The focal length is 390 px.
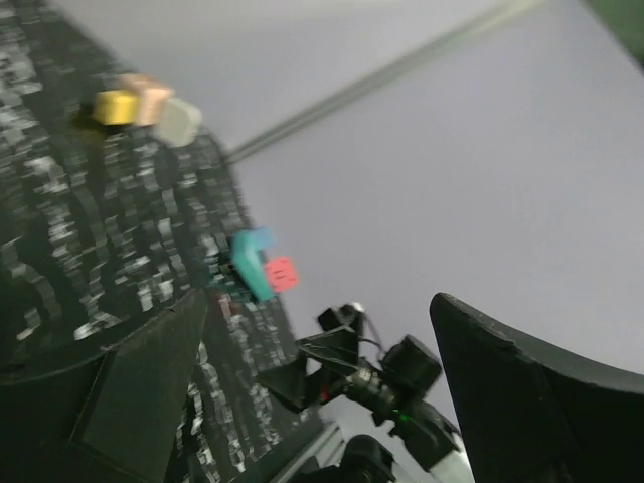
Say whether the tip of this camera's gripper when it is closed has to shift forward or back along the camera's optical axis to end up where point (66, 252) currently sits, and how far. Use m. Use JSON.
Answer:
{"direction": "forward", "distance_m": 0.236}

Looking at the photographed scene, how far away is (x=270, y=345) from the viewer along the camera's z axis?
734mm

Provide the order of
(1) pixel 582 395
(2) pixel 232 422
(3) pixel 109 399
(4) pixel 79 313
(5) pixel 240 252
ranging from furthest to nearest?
(5) pixel 240 252 → (2) pixel 232 422 → (4) pixel 79 313 → (3) pixel 109 399 → (1) pixel 582 395

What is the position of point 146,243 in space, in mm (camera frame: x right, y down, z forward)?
(-232, -3, 512)

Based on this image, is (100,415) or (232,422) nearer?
(100,415)

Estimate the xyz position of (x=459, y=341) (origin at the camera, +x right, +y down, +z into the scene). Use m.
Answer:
(0.041, 0.029, 0.119)

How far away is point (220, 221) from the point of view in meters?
0.770

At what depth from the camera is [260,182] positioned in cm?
103.1

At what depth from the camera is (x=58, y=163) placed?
424 mm

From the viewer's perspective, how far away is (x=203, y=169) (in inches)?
31.60

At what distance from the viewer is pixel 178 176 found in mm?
682

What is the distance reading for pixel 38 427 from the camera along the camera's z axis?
0.207 feet

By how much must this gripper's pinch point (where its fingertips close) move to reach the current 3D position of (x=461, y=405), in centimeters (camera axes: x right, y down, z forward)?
(4.3, 2.9, -3.2)

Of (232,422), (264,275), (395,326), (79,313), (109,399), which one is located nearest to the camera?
(109,399)

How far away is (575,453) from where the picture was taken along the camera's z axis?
66 mm

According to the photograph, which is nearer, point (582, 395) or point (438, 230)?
point (582, 395)

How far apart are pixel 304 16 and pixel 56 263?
2.143 feet

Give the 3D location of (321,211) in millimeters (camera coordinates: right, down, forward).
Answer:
(-5, -83, 975)

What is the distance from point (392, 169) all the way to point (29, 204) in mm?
740

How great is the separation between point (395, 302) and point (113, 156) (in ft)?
2.071

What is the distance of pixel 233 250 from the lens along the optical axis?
2.360 ft

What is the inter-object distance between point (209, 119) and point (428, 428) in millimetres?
825

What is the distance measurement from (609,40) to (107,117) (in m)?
1.011

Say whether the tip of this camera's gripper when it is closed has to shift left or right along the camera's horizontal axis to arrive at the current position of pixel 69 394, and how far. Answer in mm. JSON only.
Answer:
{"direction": "left", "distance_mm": 44}

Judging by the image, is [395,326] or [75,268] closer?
[75,268]

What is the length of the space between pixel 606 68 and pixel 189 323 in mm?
1045

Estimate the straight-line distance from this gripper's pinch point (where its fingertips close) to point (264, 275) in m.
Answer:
0.628
